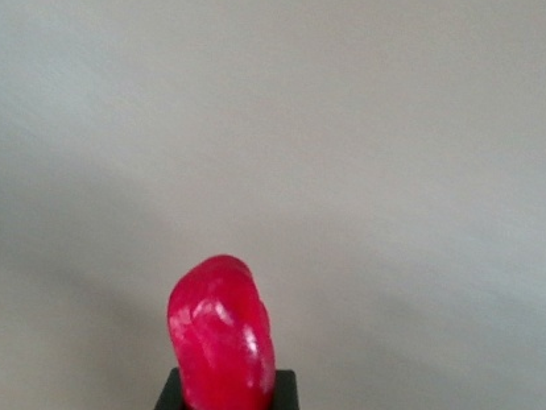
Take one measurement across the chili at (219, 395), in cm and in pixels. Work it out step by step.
Real size ≈ 2.4 cm
Edge pixels: (183, 397), (271, 394)
Size in the image = √((271 − 183)² + (397 − 394)²) = 88 px
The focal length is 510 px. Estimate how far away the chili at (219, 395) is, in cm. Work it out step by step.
Distance from the camera = focal length × real size / size in the image = 510 × 2.4 / 88 = 13.9 cm
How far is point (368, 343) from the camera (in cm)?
27.5
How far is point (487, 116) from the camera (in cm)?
26.3
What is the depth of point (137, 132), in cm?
26.0
